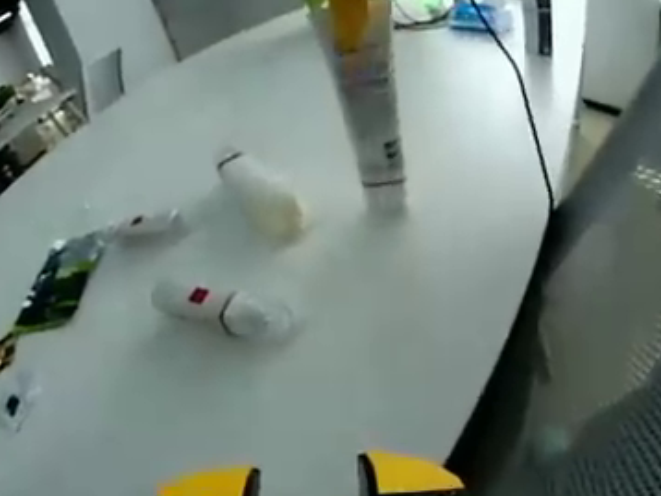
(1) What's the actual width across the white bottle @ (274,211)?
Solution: approx. 4.6 cm
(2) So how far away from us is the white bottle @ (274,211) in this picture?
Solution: approx. 34.4 cm
